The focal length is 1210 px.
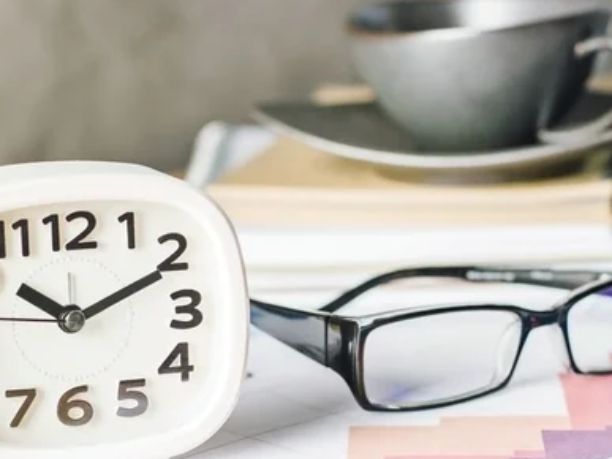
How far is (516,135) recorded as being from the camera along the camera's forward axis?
0.78 meters

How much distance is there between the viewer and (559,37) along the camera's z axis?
2.47 feet

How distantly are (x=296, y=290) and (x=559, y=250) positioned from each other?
0.51ft

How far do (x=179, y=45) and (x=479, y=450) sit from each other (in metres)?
0.58

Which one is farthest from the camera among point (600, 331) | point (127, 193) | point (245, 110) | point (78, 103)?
point (245, 110)

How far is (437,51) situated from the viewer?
0.75 meters

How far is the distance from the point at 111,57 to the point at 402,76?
0.27m

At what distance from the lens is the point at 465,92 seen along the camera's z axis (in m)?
0.76

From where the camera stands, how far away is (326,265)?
0.71 meters

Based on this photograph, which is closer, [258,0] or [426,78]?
[426,78]

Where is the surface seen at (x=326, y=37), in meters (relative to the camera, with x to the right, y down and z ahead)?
(0.02, -0.18, 1.16)

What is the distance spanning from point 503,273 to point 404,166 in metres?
0.12

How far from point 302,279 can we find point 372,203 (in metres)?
0.07

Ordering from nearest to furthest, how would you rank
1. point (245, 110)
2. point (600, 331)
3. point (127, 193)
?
point (127, 193) < point (600, 331) < point (245, 110)

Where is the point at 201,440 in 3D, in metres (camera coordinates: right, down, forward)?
(-0.04, 0.09, 0.50)

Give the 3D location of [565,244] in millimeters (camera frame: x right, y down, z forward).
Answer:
(151, 9, 705)

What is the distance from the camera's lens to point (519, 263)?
71 cm

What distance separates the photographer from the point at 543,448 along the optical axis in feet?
1.68

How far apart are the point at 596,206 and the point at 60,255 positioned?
1.16ft

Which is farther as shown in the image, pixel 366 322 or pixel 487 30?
pixel 487 30

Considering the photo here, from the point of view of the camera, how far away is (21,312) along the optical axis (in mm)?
489

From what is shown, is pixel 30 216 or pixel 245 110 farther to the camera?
pixel 245 110

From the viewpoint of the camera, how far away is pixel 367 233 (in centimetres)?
72
